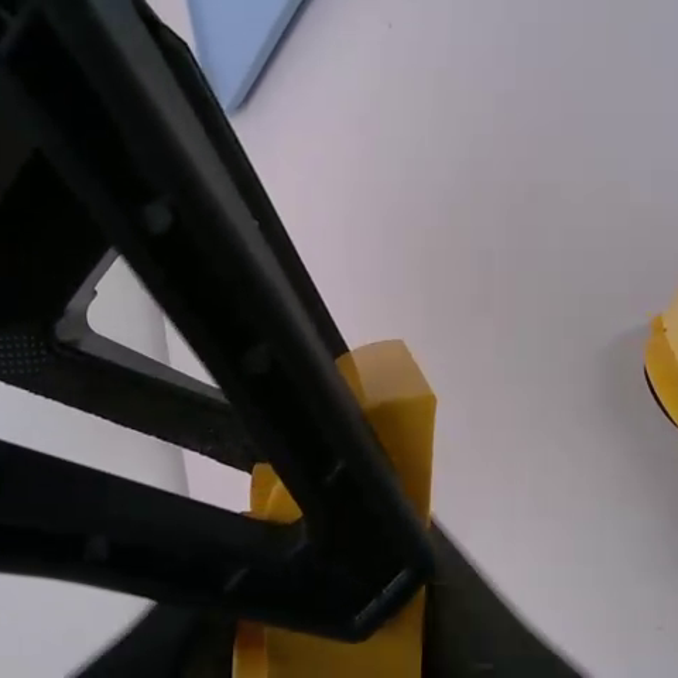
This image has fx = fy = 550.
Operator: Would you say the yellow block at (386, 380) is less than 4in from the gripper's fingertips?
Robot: Yes.
